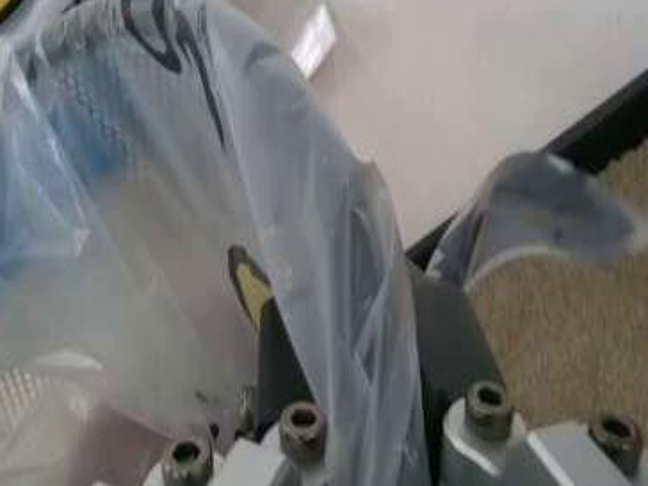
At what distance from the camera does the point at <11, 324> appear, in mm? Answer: about 192 mm
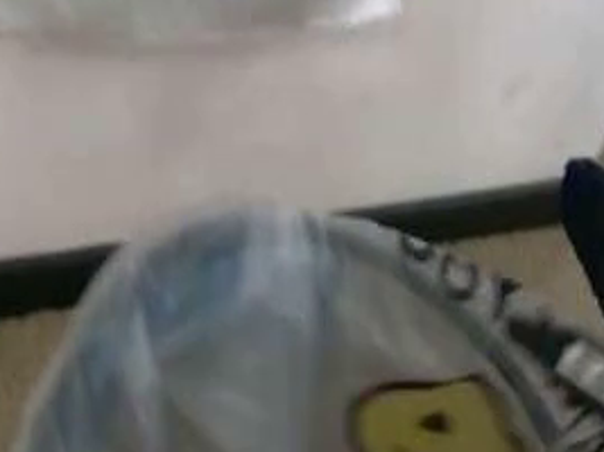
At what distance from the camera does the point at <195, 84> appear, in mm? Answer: about 543 mm
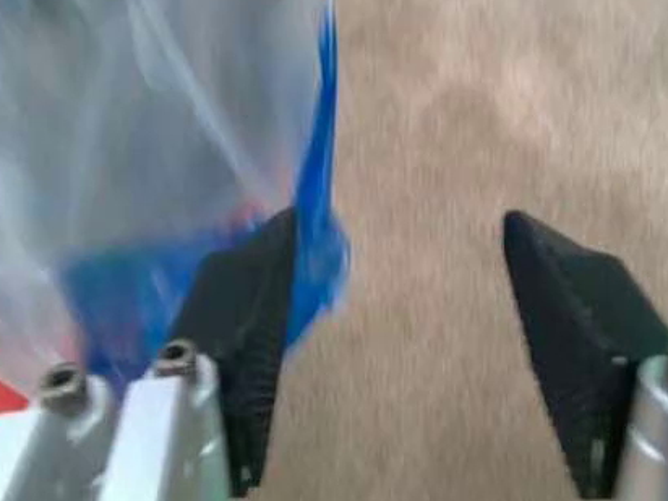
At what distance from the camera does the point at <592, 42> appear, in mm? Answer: about 604 mm
